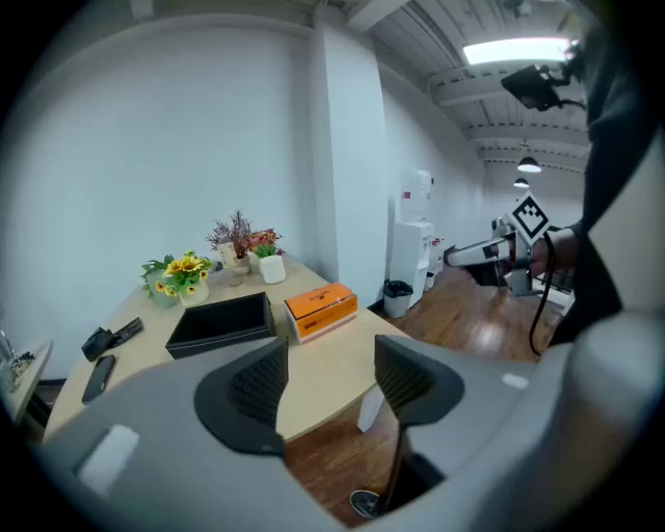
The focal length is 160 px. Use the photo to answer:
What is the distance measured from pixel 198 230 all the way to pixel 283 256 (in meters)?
0.56

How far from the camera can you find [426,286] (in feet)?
5.52

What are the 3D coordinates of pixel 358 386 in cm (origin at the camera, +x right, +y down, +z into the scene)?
(4.4, 20.8, 22.4)

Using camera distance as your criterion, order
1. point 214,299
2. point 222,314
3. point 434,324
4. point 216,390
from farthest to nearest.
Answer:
point 434,324 > point 214,299 > point 222,314 > point 216,390

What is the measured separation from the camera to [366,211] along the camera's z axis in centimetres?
109.1

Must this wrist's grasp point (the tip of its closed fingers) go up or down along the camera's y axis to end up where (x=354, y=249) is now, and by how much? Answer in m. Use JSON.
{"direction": "up", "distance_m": 0.152}

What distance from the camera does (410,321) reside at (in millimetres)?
1323

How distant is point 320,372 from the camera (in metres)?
0.25

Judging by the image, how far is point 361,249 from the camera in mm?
1165

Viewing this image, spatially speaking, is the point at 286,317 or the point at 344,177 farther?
the point at 344,177

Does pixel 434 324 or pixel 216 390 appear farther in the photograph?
pixel 434 324

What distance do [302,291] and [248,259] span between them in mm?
369

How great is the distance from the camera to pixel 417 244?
1.25 metres

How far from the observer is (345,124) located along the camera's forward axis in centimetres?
82.5

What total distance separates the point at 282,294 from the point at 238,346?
464 millimetres

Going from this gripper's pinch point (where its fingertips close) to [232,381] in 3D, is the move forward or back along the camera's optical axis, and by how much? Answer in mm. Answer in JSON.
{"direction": "back", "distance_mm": 69}

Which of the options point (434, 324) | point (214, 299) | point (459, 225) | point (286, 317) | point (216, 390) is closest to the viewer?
point (216, 390)

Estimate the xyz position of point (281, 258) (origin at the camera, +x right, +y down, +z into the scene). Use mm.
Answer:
(-199, -20, 586)

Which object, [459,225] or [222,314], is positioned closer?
[222,314]

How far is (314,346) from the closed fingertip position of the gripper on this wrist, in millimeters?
240

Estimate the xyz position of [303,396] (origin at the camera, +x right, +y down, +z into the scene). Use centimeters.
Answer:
(-4.7, 21.9, 21.0)

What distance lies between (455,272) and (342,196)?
232.1 centimetres

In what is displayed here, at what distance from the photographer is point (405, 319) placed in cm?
135.2

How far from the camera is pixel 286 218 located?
3.477 ft

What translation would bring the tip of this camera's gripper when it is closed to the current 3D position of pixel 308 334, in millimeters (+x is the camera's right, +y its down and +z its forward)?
(-60, 96, 203)

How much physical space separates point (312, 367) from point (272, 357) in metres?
0.24

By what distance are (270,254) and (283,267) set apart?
0.404ft
